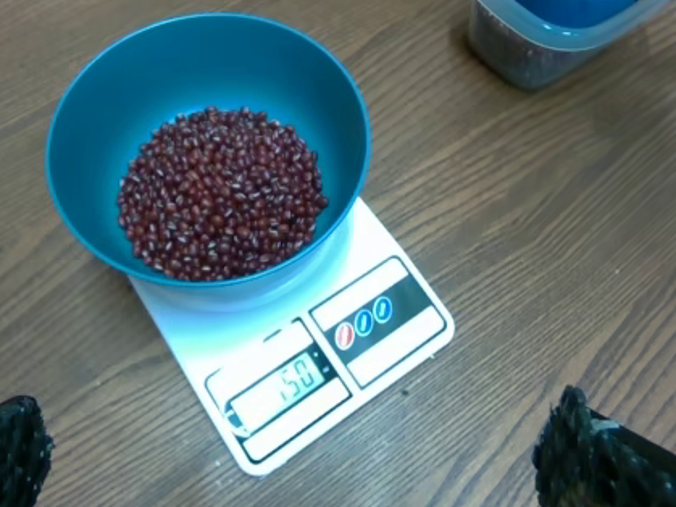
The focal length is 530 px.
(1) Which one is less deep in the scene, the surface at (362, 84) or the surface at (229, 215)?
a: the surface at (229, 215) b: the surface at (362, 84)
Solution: a
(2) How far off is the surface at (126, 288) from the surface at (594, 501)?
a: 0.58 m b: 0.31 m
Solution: b
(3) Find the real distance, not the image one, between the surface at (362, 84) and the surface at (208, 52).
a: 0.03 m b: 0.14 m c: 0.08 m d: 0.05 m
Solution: b
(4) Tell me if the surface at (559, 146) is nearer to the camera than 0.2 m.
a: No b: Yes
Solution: a
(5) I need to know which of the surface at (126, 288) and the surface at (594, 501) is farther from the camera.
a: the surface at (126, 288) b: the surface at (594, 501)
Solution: a
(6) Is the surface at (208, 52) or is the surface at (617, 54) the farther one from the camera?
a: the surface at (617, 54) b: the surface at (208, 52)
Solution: a
